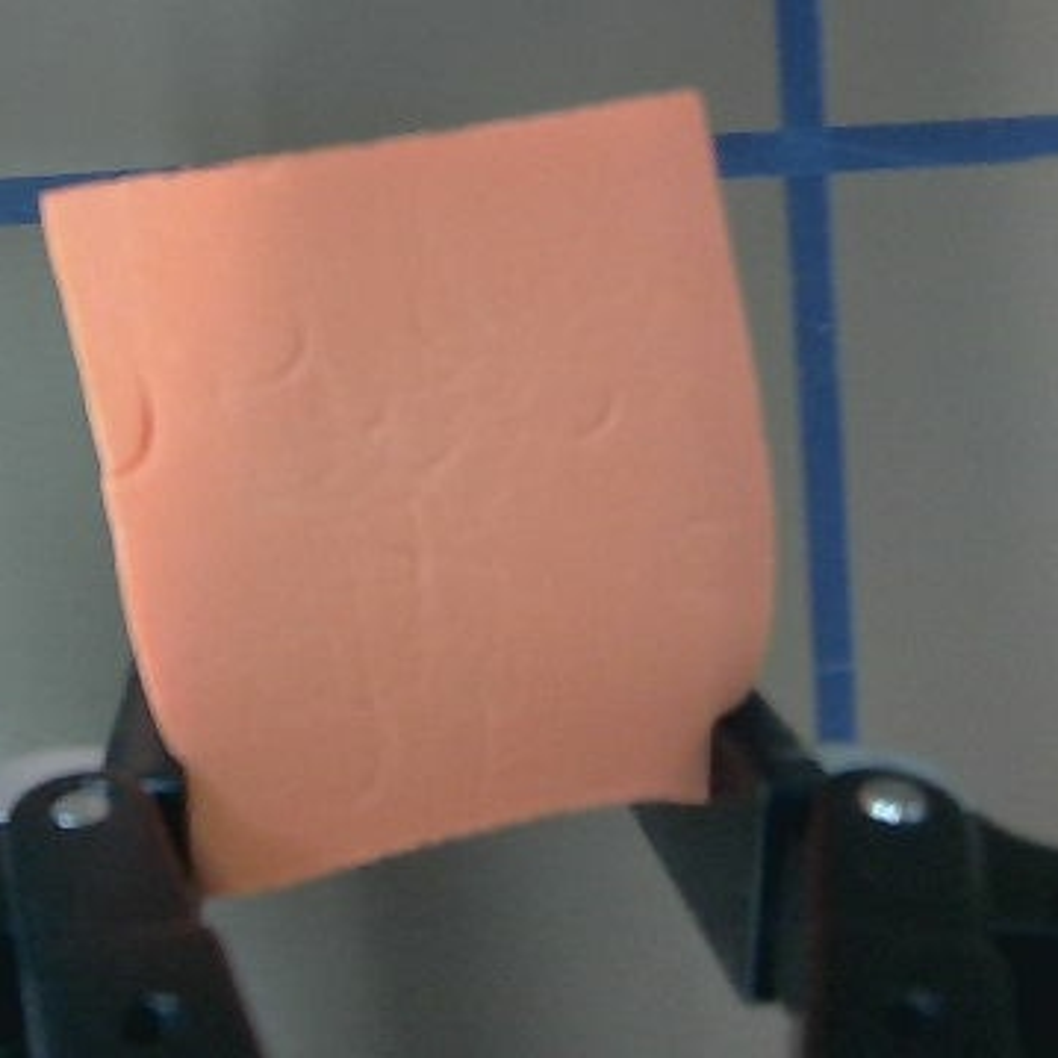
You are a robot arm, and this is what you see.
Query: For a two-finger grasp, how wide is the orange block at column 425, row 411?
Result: Something like 0.060 m.
